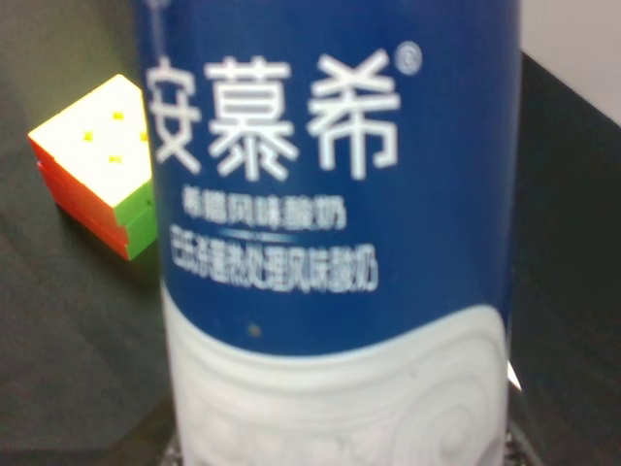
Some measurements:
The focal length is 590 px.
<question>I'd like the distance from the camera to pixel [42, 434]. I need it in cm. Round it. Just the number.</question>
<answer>27</answer>
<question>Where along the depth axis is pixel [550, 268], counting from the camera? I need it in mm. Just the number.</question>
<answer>375</answer>
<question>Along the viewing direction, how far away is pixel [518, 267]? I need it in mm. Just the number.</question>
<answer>371</answer>
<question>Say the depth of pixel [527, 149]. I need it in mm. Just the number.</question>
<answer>424</answer>
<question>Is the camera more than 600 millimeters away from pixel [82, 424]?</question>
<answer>No.</answer>
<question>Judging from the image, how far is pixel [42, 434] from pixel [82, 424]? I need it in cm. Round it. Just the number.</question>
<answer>2</answer>
